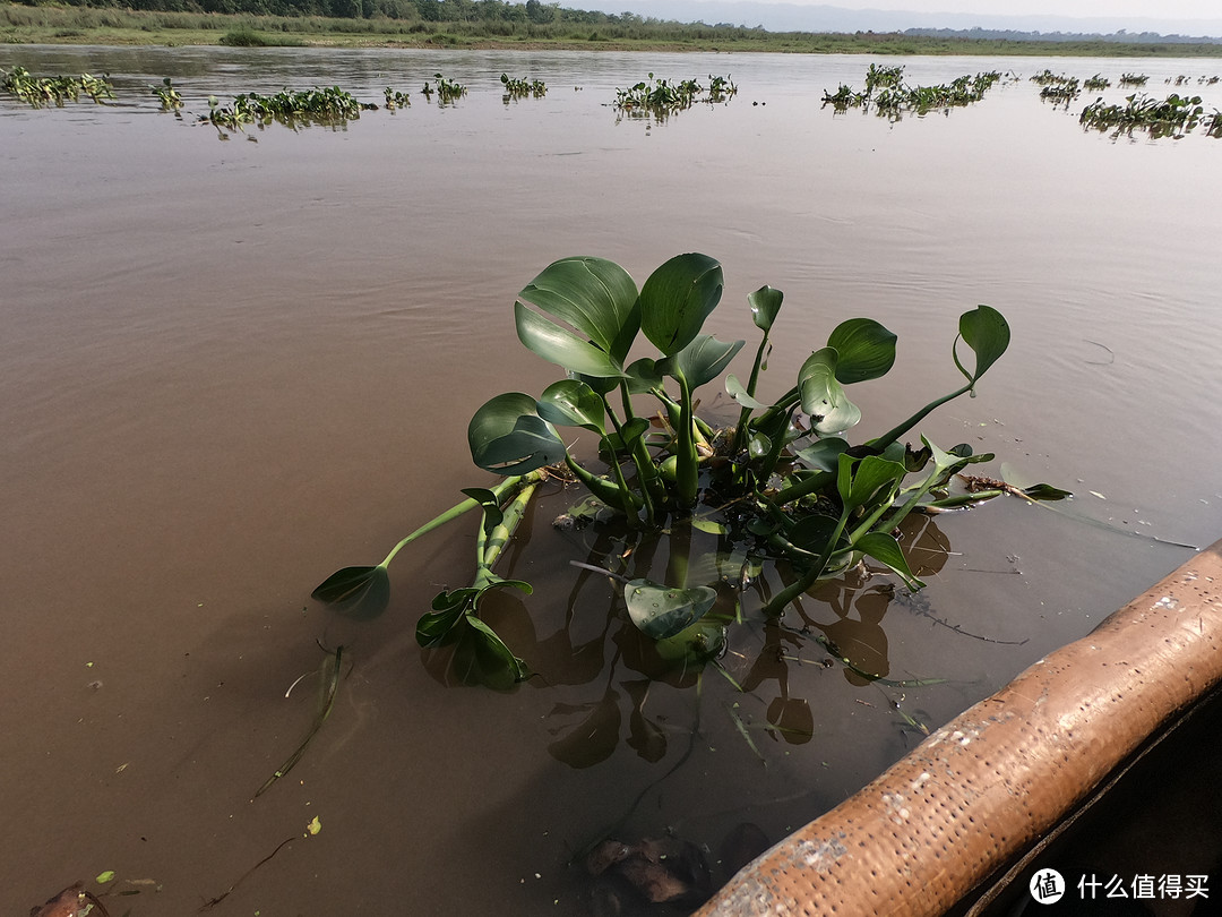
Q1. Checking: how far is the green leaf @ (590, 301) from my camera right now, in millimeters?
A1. I'd say 676 millimeters.

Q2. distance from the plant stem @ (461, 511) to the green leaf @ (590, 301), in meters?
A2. I get 0.270 meters.

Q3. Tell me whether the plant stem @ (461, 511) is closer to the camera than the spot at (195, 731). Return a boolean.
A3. False

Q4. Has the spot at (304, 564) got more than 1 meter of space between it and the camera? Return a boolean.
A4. False

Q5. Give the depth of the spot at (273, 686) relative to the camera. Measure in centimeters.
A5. It's roughly 66.3 centimeters from the lens.

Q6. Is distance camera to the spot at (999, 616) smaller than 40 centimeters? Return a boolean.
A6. False

